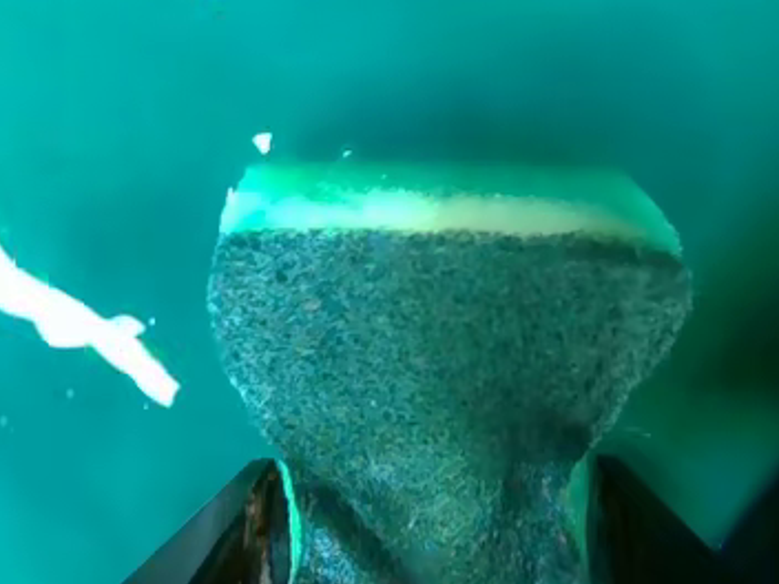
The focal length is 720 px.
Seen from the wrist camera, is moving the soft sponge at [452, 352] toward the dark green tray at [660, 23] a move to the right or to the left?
Right
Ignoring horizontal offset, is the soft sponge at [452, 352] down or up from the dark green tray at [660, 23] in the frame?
Down
